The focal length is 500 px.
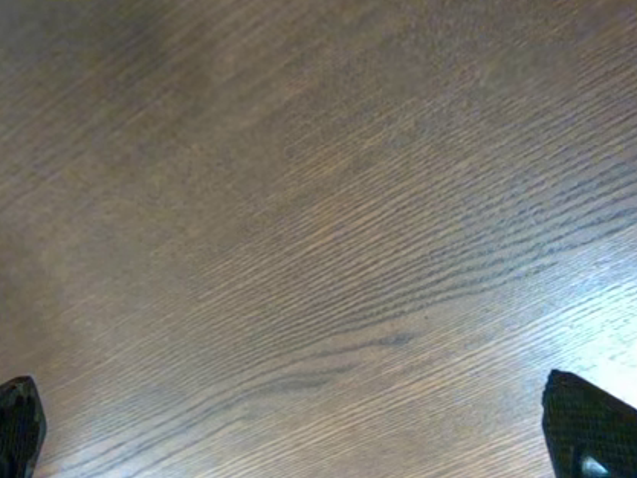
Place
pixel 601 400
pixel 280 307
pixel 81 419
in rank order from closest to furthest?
1. pixel 601 400
2. pixel 280 307
3. pixel 81 419

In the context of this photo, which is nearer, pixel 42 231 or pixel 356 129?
pixel 356 129

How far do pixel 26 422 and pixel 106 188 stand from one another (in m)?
0.19

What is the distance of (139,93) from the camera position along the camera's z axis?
0.801 feet

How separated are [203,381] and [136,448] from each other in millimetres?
63

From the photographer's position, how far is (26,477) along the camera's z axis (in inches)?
3.43

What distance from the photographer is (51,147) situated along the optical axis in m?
0.25

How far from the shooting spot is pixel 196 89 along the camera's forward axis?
24.2 cm

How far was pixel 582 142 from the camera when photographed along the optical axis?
0.23 metres

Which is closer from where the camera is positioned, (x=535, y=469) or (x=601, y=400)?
(x=601, y=400)

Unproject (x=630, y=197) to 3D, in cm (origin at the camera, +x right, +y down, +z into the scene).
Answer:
(14.3, -1.9, 23.8)

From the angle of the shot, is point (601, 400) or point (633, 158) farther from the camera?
point (633, 158)

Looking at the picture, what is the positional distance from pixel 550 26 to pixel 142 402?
0.28 meters

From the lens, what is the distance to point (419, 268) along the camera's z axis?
0.25 m

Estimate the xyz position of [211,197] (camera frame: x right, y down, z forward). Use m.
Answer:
(-0.056, -0.021, 0.252)

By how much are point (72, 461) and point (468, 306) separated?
0.25m

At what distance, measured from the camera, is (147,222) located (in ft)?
0.84

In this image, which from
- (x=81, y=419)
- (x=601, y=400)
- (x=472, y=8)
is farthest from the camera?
(x=81, y=419)

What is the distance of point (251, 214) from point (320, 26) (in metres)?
0.10

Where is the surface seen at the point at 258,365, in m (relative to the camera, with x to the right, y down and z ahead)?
(-0.033, 0.068, 0.269)

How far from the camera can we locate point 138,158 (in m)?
0.25

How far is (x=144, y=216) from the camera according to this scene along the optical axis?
257 mm

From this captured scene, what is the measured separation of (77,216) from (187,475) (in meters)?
0.16
